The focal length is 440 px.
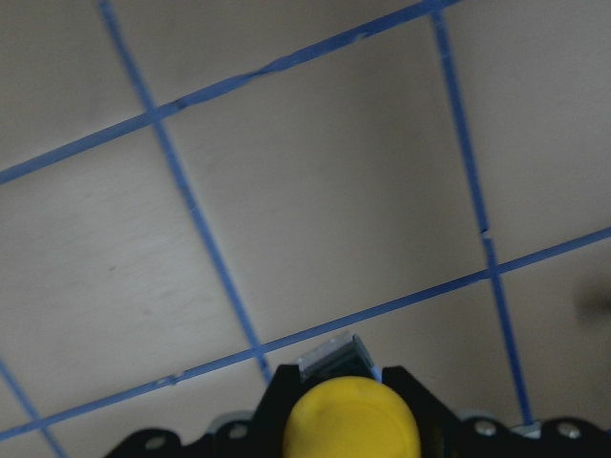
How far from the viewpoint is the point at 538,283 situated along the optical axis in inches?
16.56

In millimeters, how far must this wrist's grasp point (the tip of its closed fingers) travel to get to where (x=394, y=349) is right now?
297

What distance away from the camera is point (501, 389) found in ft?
1.508

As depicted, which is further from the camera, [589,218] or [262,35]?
[589,218]

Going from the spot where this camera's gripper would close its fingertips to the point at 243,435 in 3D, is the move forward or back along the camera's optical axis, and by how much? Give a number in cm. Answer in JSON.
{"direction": "back", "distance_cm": 5.0}

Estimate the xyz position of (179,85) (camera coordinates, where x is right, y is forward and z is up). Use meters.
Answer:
(-0.106, 0.356, 0.114)

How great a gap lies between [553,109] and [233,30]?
27.0 centimetres

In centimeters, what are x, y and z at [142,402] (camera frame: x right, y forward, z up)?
(-17.4, 45.4, -18.2)

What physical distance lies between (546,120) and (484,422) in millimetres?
332

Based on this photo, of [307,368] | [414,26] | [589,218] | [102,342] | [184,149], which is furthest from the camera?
[102,342]

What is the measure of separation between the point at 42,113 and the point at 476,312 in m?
0.427

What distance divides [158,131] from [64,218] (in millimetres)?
119

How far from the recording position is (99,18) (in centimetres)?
34.0

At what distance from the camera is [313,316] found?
426 mm

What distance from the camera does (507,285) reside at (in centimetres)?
42.1

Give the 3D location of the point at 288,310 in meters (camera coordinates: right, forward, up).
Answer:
(-0.022, 0.424, -0.081)

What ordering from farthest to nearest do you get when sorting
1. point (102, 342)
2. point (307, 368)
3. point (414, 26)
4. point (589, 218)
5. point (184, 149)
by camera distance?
1. point (102, 342)
2. point (589, 218)
3. point (184, 149)
4. point (414, 26)
5. point (307, 368)

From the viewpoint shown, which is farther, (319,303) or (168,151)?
(319,303)

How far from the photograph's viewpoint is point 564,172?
0.386 meters

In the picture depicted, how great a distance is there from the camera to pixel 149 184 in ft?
1.252

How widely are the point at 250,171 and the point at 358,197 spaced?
97mm

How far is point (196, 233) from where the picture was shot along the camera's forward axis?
397 millimetres

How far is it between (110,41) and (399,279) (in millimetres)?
318

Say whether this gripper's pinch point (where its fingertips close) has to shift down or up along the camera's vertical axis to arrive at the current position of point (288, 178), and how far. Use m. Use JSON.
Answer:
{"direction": "up", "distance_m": 0.101}

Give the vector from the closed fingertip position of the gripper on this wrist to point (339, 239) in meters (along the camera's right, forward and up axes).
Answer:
(0.015, 0.242, 0.047)

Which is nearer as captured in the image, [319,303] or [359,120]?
[359,120]

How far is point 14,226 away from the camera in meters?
0.391
